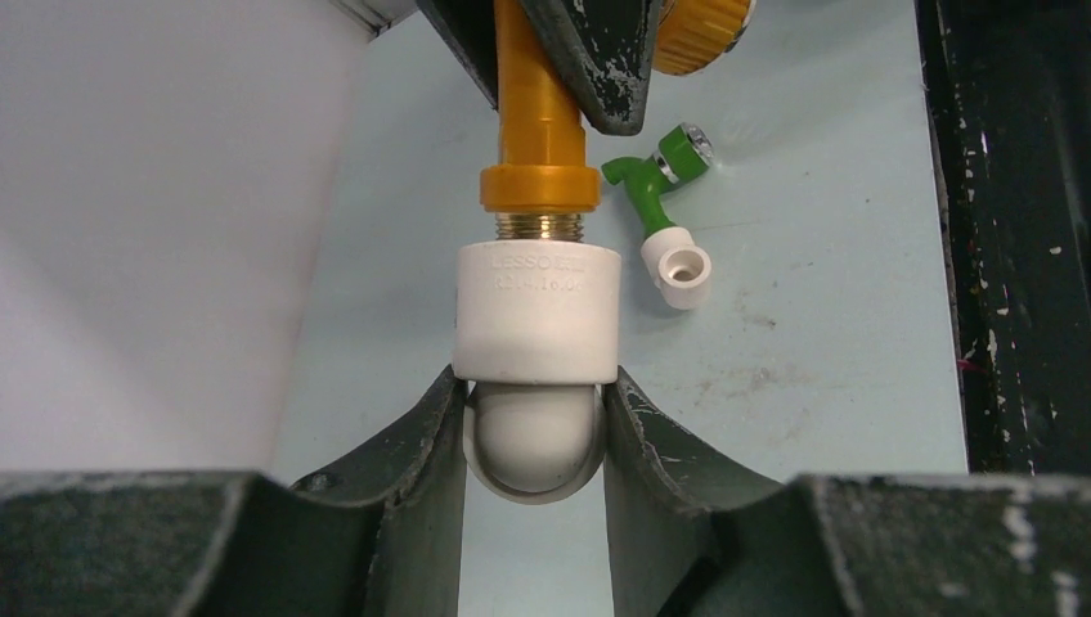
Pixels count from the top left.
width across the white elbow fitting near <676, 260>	1.5 inches
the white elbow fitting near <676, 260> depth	14.6 inches
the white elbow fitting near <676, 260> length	2.3 inches
